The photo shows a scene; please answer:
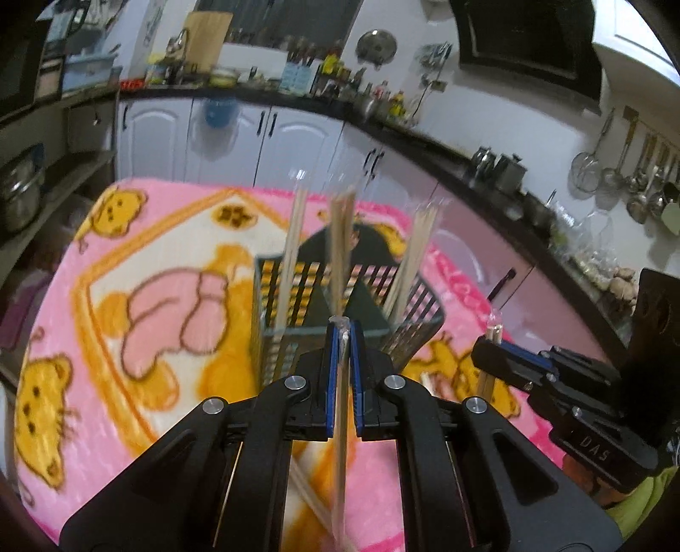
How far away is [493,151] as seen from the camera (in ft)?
3.443

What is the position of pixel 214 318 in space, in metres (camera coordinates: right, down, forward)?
(-0.151, 0.058, 0.287)

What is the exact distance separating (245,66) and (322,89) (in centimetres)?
56.6

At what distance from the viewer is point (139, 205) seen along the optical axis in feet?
1.290

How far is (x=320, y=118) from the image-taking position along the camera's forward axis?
1225 millimetres

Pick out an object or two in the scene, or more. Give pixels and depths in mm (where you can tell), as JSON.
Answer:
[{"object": "pink bear-print blanket", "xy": [128, 425]}, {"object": "dark lattice basket", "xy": [272, 297], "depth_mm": 250}]

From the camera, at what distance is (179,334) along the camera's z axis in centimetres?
25.3

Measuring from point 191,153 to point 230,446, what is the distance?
1455mm

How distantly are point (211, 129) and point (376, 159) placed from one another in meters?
0.843

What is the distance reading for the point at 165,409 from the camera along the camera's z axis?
0.602 feet

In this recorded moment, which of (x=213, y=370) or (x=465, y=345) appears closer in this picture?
(x=213, y=370)

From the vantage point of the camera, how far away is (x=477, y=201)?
1.880 ft

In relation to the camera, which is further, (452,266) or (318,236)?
(452,266)

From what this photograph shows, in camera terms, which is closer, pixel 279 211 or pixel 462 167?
pixel 279 211

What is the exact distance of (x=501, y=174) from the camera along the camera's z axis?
877mm

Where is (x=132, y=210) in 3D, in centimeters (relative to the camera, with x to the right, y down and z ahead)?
(-39.7, -11.5, 37.7)

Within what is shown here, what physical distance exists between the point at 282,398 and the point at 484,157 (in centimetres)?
117.8

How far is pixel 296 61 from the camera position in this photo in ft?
4.444
